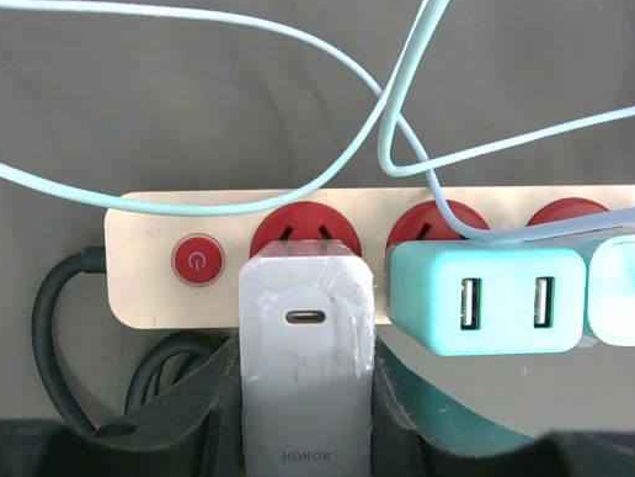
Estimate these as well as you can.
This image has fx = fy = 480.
true width of the teal USB adapter: 26 mm
the teal USB adapter range from camera: 113 mm
more distant of the beige power strip / the grey rectangular charger plug: the beige power strip
the teal USB adapter overall length: 50 mm
